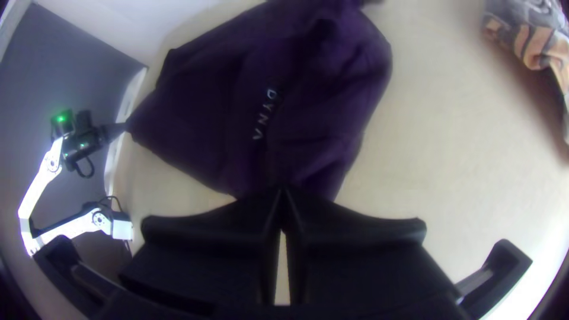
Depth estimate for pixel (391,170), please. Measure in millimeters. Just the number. 158
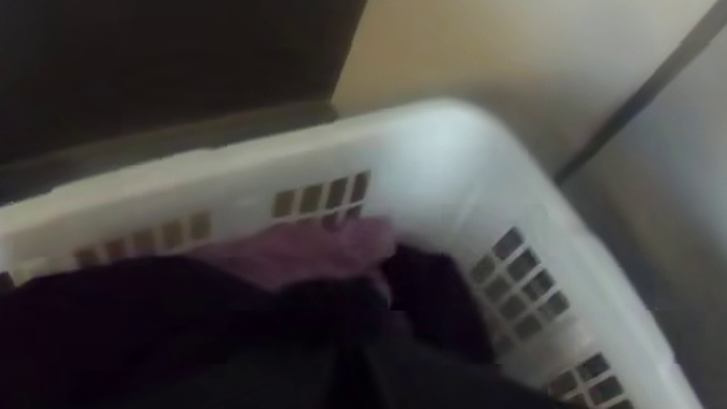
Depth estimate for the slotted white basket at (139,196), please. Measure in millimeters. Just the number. 346
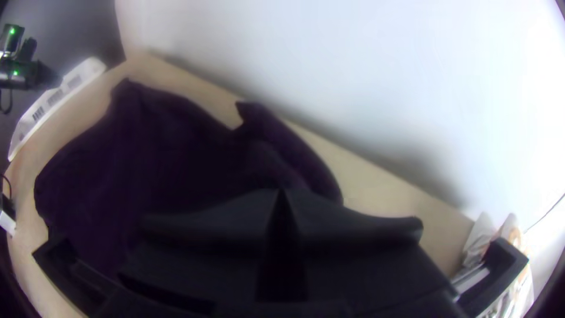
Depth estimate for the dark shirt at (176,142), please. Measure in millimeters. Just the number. 282
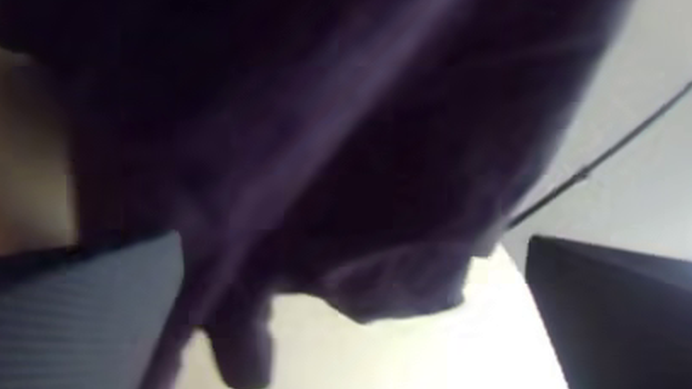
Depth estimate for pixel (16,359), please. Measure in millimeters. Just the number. 61
